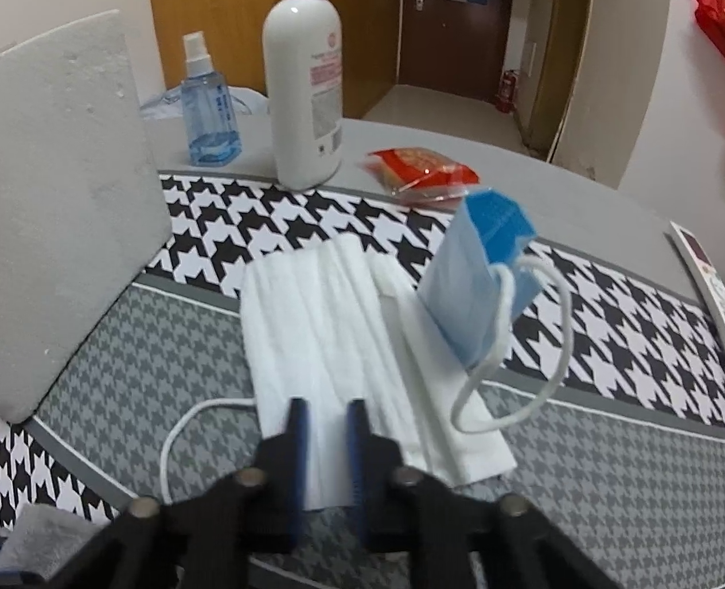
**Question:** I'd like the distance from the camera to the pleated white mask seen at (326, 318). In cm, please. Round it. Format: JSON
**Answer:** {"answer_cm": 15}

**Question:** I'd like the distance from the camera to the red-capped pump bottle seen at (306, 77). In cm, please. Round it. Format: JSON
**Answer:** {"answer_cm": 19}

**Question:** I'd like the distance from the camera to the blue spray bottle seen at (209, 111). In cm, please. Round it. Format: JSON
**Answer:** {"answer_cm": 25}

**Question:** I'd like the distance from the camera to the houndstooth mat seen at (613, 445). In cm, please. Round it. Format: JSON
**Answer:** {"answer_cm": 13}

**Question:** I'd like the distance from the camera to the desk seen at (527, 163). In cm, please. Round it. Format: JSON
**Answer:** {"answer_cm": 33}

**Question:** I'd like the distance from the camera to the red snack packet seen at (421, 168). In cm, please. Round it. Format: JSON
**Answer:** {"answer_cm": 24}

